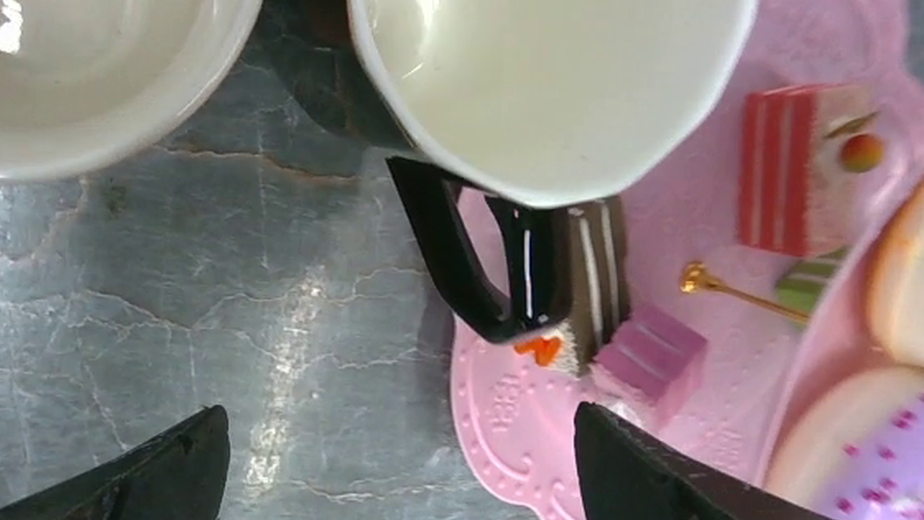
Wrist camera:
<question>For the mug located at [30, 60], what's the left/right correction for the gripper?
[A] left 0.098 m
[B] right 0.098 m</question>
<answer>A</answer>
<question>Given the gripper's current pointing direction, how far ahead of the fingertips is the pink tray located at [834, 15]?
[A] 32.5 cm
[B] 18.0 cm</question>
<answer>B</answer>
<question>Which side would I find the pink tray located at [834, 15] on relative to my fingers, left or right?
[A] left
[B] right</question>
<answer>B</answer>
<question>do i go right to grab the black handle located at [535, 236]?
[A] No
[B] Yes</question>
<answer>B</answer>
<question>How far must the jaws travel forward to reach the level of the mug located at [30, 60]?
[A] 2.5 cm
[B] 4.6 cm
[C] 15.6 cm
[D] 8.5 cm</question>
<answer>D</answer>
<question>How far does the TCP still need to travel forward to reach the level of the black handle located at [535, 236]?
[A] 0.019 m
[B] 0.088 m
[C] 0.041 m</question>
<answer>A</answer>
